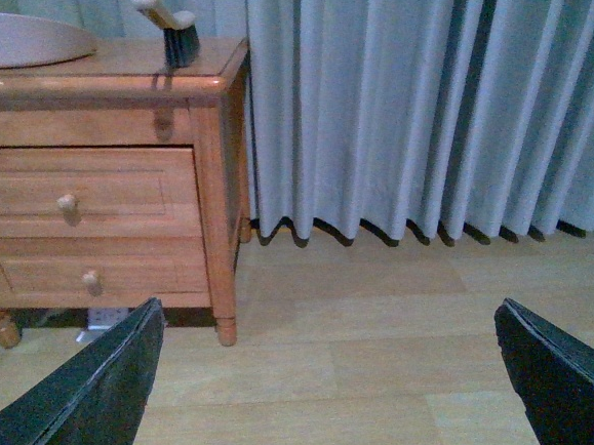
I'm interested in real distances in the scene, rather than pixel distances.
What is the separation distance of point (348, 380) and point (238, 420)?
0.209 m

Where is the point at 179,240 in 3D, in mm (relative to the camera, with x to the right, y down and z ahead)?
(-187, 29, 646)

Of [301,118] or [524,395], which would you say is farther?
[301,118]

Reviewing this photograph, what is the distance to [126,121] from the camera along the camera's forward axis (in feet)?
1.806

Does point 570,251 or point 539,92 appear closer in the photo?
point 539,92

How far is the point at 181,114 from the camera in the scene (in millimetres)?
546

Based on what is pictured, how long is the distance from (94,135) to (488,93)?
753 millimetres

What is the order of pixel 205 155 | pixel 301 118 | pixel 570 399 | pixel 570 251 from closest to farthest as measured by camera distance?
pixel 570 399
pixel 205 155
pixel 301 118
pixel 570 251

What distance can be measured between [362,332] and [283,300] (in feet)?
0.628

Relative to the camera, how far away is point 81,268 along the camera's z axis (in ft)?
2.183

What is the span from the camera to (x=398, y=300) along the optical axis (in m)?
0.939

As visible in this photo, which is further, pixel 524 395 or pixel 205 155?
pixel 205 155

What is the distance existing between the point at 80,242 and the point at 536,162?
0.942 metres

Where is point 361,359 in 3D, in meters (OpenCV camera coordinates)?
(0.125, 0.265, 0.790)

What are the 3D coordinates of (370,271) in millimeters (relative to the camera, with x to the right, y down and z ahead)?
(185, 122, 1024)

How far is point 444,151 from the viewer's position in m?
0.907

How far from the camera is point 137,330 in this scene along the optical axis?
0.283ft

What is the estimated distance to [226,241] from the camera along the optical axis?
64.6cm

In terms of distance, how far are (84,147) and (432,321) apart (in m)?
0.743

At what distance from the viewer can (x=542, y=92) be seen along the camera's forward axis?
0.866 meters

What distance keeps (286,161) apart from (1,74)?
553 mm

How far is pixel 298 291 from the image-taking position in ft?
3.146

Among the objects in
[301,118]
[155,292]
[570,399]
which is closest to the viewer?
[570,399]
